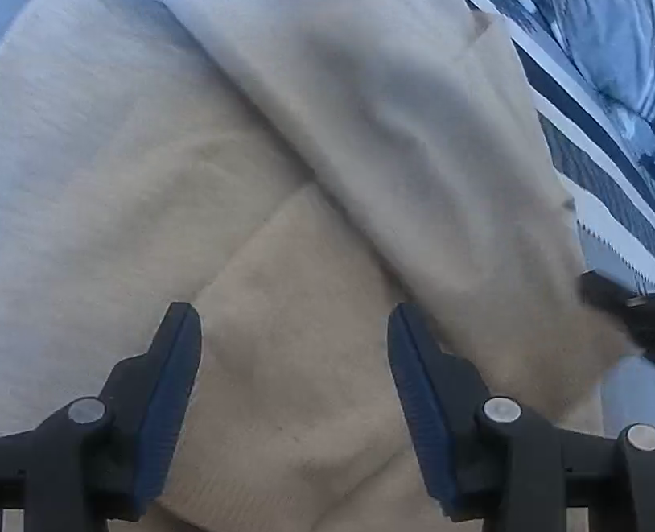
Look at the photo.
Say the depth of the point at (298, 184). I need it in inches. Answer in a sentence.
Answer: Along the camera's viewing axis, the point at (298, 184) is 9.2in out.
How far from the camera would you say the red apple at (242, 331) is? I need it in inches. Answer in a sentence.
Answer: I can't spot any red apple.
